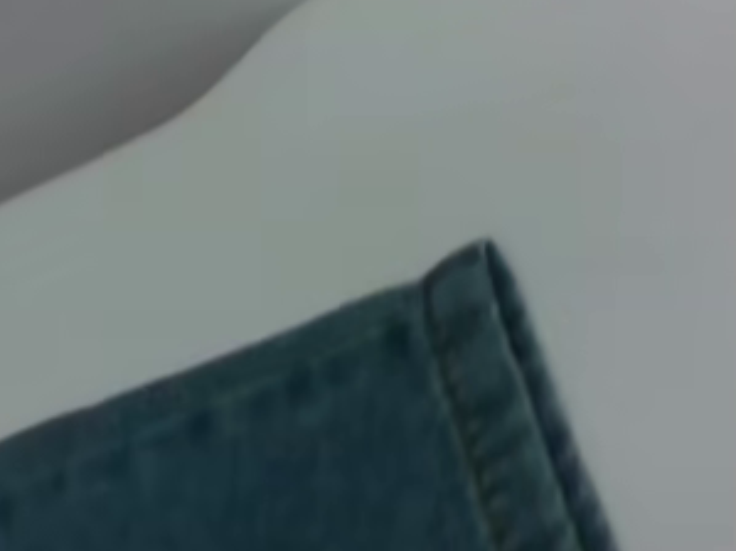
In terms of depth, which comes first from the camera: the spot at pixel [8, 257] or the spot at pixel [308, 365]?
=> The spot at pixel [308, 365] is closest.
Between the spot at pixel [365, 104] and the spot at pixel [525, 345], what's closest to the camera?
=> The spot at pixel [525, 345] is nearer.
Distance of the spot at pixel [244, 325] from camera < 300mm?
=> nope
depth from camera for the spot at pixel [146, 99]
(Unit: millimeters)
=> I'd estimate 473mm.
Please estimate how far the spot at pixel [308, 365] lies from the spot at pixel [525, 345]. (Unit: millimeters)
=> Just about 57mm.
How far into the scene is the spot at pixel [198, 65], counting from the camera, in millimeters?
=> Approximately 461mm.
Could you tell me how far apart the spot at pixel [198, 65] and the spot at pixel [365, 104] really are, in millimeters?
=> It comes to 85mm.
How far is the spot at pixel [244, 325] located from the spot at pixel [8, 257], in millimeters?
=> roughly 104mm
